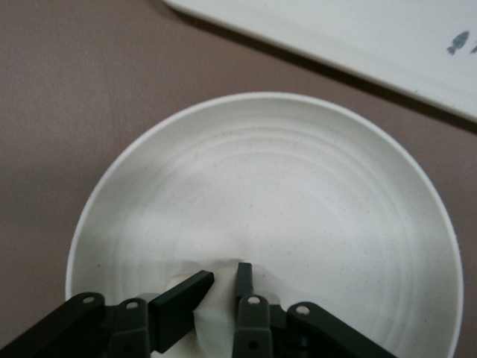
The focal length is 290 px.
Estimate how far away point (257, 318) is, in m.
0.105
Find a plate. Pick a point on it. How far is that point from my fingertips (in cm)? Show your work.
Where the fingertips would meet: at (222, 291), depth: about 16.4 cm
Plate: at (284, 183), depth: about 16.3 cm
Forward = object depth - fingertip depth = 16.3 - 16.4 = -0.1 cm
Right of the fingertips: about 3.5 cm
Down from the fingertips: about -6.2 cm
Distance = sqrt(forward^2 + right^2 + down^2) = sqrt((-0.1)^2 + 3.5^2 + (-6.2)^2) = 7.1 cm
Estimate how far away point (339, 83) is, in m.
0.168
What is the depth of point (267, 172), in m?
0.162
